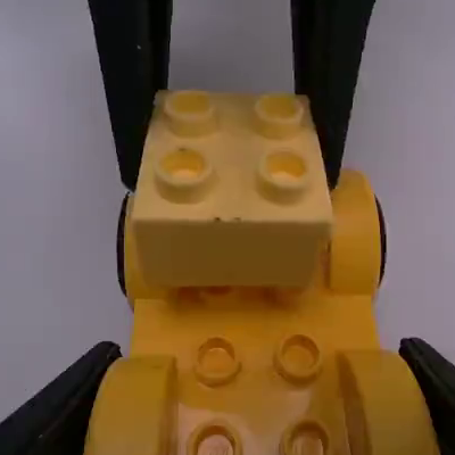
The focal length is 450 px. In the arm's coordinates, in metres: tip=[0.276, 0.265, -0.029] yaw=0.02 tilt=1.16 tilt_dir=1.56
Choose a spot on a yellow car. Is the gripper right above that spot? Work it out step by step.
Yellow car: pixel (256, 321)
Going straight down, the gripper lands at: (266, 366)
Offset right in the image ≈ -0.003 m
Offset up in the image ≈ 0.005 m
Image right, in the arm's axes = (cos(yaw), sin(yaw)) = (cos(0.02), sin(0.02)) = (1.000, 0.020)
Image up, in the arm's axes = (-sin(yaw), cos(yaw)) = (-0.020, 1.000)
Move = offset right · image right + offset up · image up = -0.003 · (1.000, 0.020) + 0.005 · (-0.020, 1.000) = (-0.003, 0.005) m
New position = tip + move = (0.276, 0.265) + (-0.003, 0.005) = (0.273, 0.270) m
Length of the move = √((-0.003)² + 0.005²) = 0.006 m
Lined up (within 0.02 m)? 0.006 < 0.02, so yes
